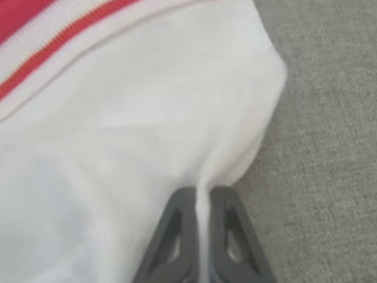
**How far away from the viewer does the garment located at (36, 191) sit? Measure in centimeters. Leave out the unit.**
10.8

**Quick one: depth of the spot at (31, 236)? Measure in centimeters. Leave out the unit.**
10.6

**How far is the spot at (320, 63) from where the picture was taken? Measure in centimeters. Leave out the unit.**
13.9

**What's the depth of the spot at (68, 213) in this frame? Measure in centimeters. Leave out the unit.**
10.5

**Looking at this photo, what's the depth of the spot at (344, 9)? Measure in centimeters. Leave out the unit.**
15.0

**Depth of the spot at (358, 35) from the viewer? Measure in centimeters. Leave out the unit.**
14.4

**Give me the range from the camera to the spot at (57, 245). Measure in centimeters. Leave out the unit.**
10.5

